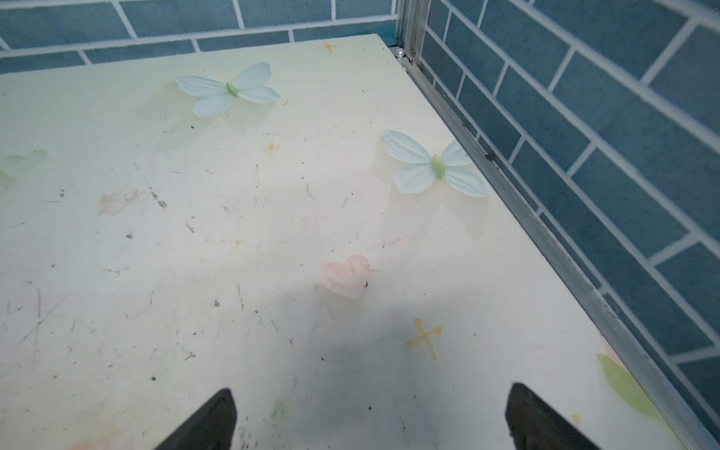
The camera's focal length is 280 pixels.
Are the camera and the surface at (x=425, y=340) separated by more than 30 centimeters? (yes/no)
no

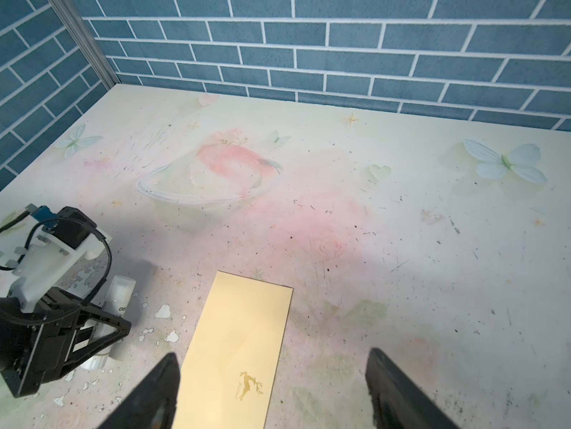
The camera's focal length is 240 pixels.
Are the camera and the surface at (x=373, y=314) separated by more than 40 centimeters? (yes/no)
no

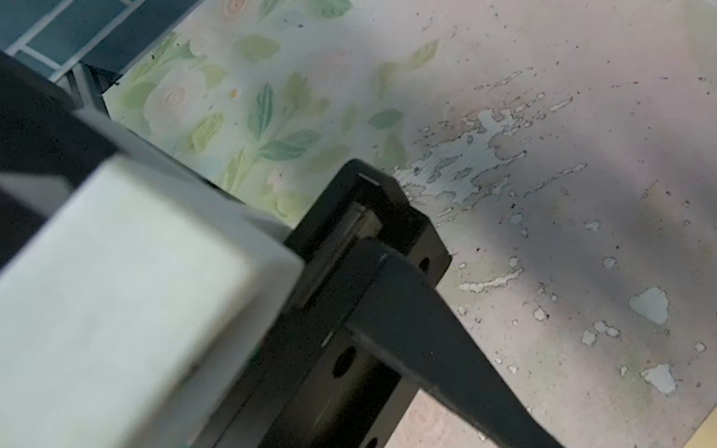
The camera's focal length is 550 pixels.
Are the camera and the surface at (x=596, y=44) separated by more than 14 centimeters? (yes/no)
yes

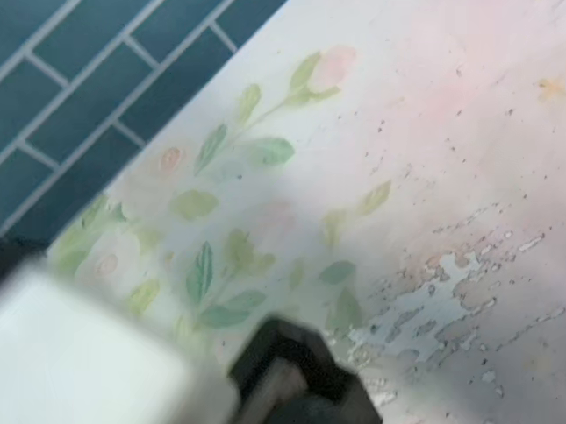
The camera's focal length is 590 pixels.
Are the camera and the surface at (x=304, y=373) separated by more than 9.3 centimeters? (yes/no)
yes

